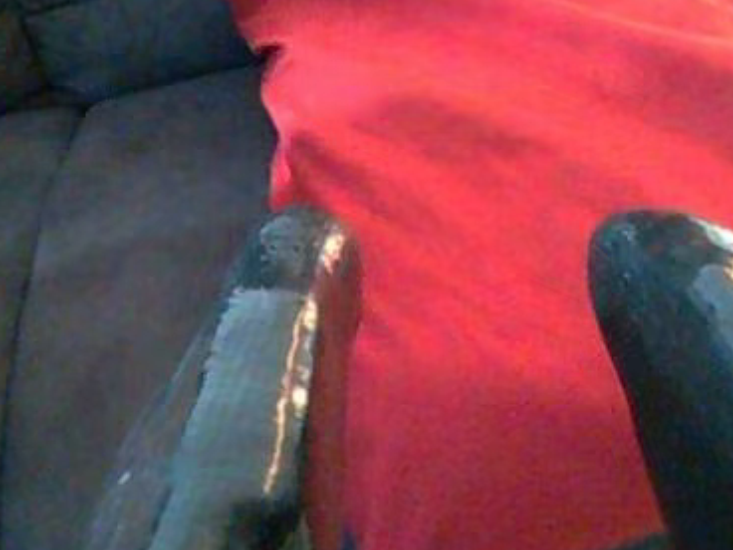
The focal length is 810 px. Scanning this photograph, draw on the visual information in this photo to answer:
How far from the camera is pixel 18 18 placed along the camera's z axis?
2.344 feet

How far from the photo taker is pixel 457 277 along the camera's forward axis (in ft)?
1.205

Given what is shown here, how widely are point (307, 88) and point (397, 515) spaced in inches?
10.59

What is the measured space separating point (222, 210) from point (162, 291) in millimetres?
72

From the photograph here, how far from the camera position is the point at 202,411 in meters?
0.062

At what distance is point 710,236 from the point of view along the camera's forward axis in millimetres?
77

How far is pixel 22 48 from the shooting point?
0.724 metres

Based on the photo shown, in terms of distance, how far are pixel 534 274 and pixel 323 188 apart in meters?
0.136

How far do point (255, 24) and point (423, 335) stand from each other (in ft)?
1.131

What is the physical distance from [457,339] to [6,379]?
0.966ft

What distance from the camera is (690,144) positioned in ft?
1.257

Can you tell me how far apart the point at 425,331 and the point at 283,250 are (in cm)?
27.9

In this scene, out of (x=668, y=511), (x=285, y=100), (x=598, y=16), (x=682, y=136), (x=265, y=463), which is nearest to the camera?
(x=265, y=463)

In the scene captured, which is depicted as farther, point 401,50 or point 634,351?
point 401,50

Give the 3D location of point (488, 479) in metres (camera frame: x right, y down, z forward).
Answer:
(0.051, 0.084, 0.335)

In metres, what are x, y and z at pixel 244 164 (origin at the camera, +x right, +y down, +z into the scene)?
(-0.088, -0.080, 0.571)

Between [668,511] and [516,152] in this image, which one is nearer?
[668,511]

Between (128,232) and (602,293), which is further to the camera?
(128,232)

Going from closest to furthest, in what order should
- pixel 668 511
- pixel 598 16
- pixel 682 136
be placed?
pixel 668 511, pixel 682 136, pixel 598 16

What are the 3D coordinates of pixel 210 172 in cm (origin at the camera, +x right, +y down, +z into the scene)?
(-11.3, -7.5, 57.6)

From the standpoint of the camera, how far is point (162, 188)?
577mm

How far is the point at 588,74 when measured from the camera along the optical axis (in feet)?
1.398

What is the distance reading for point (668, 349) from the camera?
0.074 m
